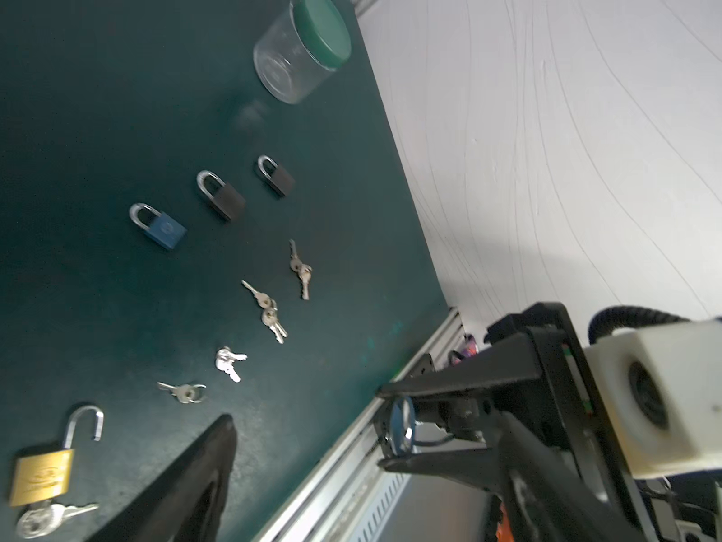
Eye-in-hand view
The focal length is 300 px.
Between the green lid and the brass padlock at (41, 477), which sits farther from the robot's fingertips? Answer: green lid
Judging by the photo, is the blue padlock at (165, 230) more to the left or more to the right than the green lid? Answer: left
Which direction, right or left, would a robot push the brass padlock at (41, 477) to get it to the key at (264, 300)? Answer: right
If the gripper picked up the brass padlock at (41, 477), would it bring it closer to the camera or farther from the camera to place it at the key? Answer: farther
